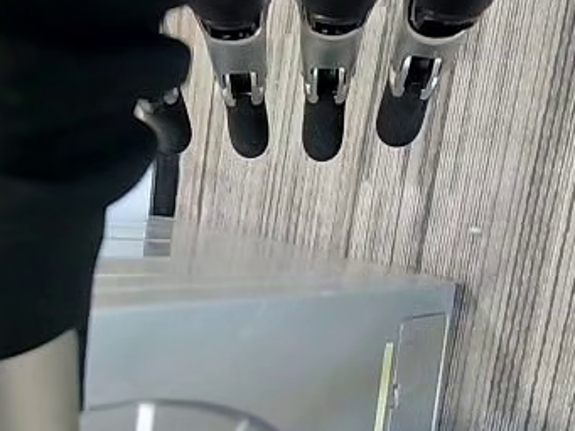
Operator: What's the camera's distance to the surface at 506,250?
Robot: 0.504 meters.
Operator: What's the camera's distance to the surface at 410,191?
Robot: 0.581 meters.
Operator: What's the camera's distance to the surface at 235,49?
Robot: 0.144 meters.
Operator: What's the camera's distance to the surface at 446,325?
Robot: 0.486 meters.
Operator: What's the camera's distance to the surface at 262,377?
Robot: 0.304 meters.
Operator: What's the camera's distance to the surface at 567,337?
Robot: 0.464 meters.
